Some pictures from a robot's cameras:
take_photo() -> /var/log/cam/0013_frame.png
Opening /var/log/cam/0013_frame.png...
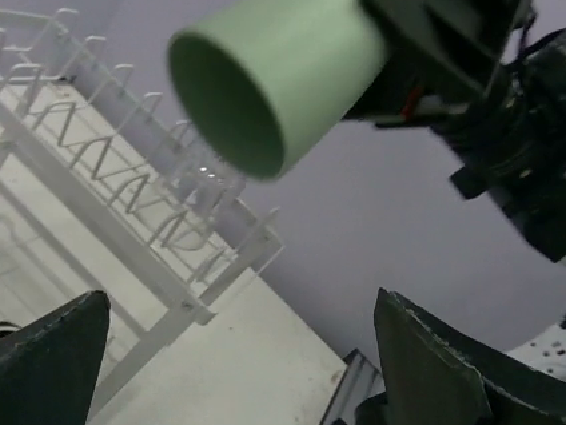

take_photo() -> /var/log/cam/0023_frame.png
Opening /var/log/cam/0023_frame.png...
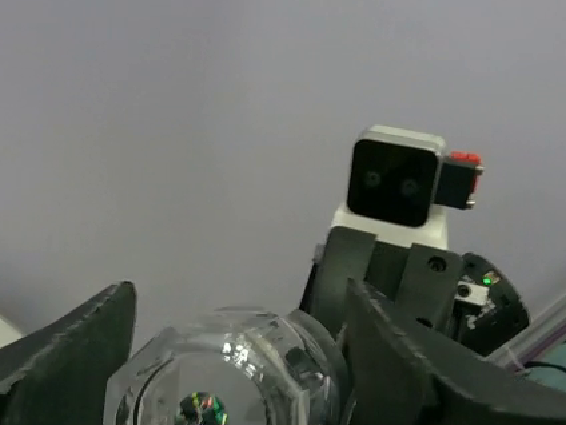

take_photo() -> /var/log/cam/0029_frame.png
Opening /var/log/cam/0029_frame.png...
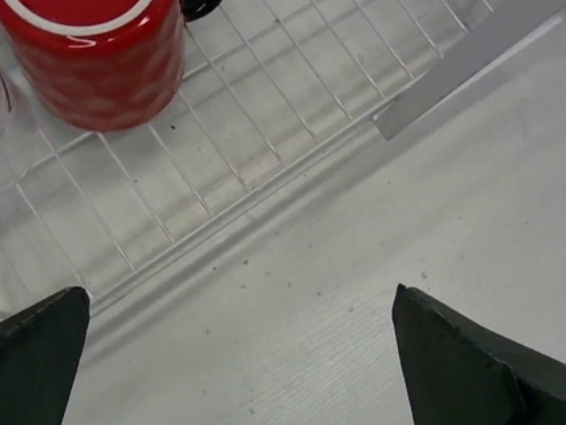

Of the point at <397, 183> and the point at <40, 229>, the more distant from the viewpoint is the point at <397, 183>.
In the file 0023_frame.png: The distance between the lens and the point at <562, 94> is 628 mm.
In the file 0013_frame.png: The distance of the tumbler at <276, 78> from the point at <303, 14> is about 32 mm.
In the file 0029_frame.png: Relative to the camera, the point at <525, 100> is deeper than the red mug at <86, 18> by 193 mm.
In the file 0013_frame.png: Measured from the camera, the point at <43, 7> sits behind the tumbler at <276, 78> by 584 mm.
